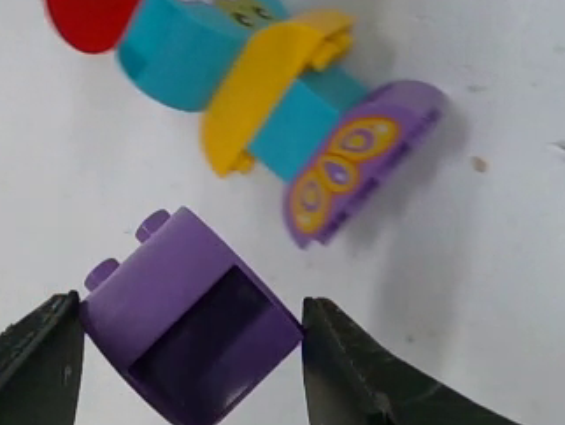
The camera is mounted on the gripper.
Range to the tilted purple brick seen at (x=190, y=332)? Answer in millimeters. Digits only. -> 137
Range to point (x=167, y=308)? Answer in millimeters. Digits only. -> 130
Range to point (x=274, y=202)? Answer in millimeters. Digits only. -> 280
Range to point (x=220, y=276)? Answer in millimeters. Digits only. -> 131
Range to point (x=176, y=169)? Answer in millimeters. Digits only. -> 305
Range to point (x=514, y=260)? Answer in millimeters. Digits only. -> 231
